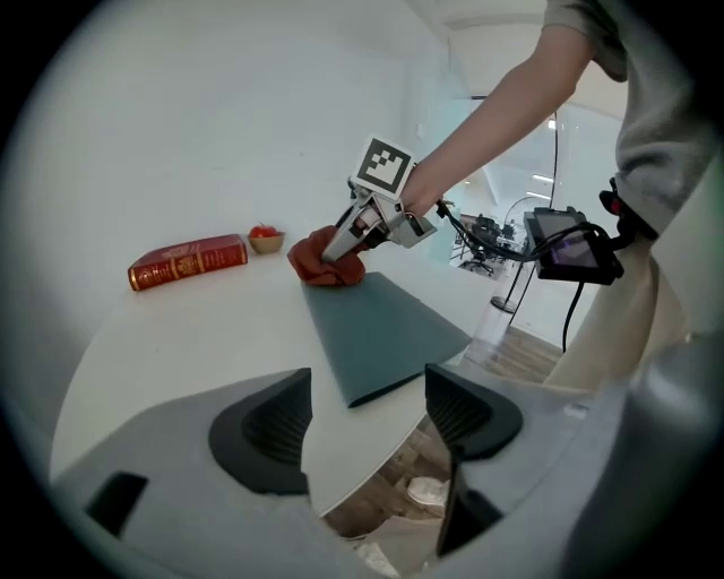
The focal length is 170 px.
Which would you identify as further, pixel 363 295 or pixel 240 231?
pixel 240 231

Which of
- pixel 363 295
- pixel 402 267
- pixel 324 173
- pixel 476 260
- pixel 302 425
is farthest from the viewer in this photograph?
pixel 476 260

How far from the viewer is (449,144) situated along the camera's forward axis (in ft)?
0.58

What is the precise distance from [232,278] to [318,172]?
1.591ft

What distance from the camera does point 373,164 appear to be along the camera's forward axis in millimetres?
175

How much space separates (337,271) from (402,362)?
0.564 feet

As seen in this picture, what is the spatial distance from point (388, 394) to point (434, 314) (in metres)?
0.14

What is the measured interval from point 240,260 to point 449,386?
45.0cm

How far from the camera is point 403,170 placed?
179mm

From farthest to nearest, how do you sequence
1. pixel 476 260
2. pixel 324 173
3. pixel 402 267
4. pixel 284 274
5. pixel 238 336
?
pixel 476 260, pixel 324 173, pixel 402 267, pixel 284 274, pixel 238 336

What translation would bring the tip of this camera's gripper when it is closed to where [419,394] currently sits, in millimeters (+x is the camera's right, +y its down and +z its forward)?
(41, 40, 23)

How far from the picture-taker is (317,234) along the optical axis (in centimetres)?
26.1

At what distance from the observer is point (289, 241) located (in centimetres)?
57.4

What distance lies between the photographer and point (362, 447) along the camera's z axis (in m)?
0.09

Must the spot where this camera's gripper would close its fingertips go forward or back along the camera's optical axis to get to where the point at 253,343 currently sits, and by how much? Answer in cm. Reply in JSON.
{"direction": "forward", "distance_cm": 5.4}

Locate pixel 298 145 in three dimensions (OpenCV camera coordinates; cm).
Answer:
(-22.0, -48.3, 45.1)

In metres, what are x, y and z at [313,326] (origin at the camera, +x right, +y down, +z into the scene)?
(-0.062, 0.046, 0.204)

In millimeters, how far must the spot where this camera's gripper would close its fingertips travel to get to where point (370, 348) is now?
53

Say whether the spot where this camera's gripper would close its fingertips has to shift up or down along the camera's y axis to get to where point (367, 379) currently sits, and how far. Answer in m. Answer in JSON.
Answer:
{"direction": "down", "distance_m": 0.021}

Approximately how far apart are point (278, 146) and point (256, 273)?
43.2 cm

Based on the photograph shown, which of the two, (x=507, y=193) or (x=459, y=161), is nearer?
(x=459, y=161)

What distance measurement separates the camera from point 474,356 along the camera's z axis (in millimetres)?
1277

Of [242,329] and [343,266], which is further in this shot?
[343,266]

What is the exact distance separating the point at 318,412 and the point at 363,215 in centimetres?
22.6

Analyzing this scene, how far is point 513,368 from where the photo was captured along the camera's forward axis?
3.772 feet

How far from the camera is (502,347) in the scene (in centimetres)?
138.7

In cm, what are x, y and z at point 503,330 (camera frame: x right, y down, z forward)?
(163.6, 49.0, 163.5)
